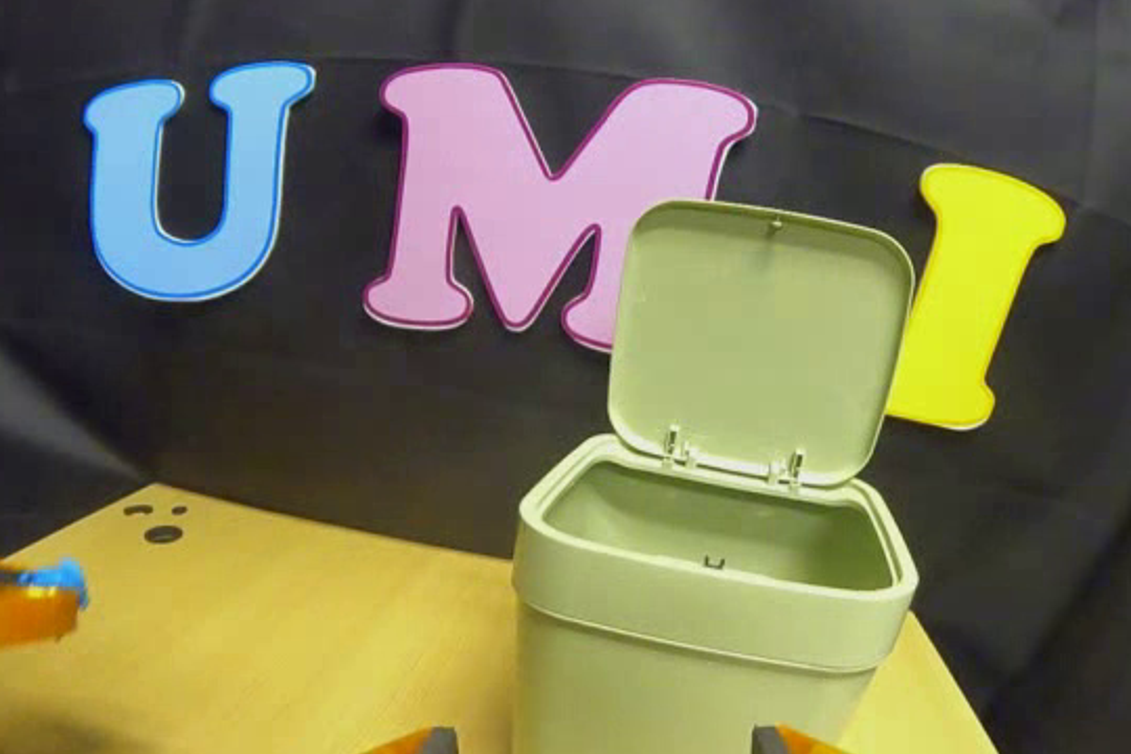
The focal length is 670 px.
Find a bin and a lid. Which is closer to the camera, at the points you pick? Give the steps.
Bin: at (734, 453), depth ≈ 46.9 cm
Lid: at (761, 292), depth ≈ 42.0 cm
Comparison: 42.0 < 46.9
Closer to the camera: lid
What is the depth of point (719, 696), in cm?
29.2
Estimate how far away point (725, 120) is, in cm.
51.9
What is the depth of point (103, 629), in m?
0.525
